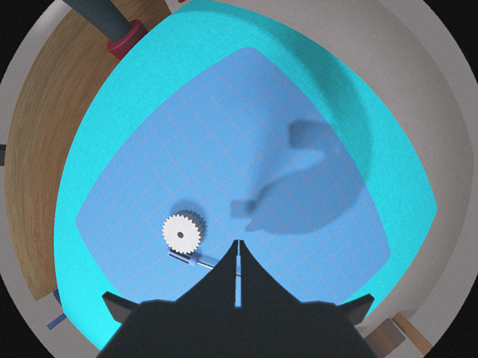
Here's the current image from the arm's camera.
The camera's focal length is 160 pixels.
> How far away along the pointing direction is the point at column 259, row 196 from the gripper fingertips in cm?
approx. 2.3 cm
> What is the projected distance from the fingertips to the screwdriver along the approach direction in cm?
approx. 1.5 cm
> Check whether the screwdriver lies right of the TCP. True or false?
false
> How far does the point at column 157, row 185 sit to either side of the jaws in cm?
left: 10.1 cm
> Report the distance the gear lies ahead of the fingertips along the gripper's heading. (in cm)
approx. 1.3 cm
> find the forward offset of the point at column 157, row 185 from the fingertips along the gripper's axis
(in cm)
approx. 3.0 cm
